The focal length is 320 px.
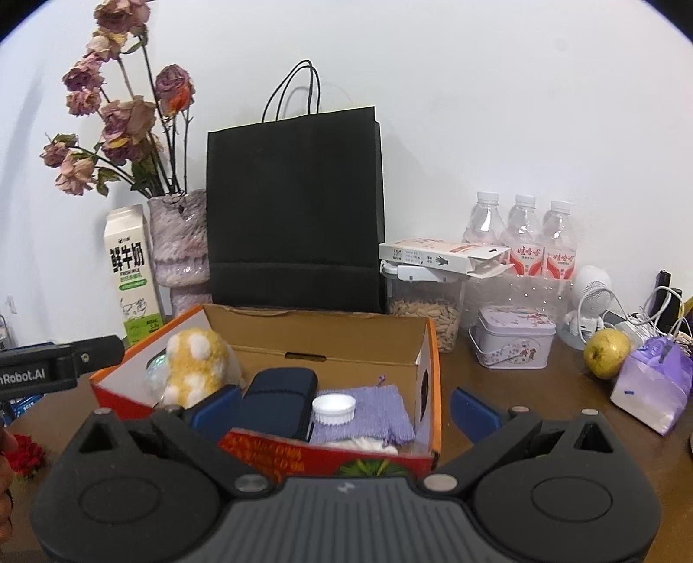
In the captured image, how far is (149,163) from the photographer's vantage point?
0.367 metres

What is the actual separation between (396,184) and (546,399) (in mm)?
368

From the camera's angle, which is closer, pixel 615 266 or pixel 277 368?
pixel 277 368

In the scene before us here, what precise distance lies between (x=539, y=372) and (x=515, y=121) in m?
0.375

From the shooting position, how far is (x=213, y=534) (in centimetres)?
4.0

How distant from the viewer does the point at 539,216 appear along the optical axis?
42.2 cm

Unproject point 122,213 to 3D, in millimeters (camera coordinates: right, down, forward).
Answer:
(-370, -163, 416)

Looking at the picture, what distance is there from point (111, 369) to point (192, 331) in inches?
4.33

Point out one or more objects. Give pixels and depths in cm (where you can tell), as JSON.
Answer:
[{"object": "black paper bag", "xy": [295, 207], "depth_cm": 39.0}, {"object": "purple packet", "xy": [654, 389]}, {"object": "white bottle cap", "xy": [333, 409], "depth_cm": 28.3}, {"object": "yellow-green apple", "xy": [606, 352], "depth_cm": 31.0}, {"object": "dark blue case", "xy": [277, 401], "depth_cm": 28.4}, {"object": "purple knitted cloth", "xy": [368, 412], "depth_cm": 30.0}]

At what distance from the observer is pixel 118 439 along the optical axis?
0.060 metres

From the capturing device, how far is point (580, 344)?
0.415 meters

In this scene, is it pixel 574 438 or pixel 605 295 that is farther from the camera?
pixel 605 295

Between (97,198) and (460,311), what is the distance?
81.5 centimetres

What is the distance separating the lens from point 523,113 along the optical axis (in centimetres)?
37.4

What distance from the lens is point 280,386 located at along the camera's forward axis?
0.305 meters

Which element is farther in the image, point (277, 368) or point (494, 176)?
point (494, 176)

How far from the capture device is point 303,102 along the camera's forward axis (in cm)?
43.4

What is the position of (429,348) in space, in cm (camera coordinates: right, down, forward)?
(8.4, 3.7, 31.8)
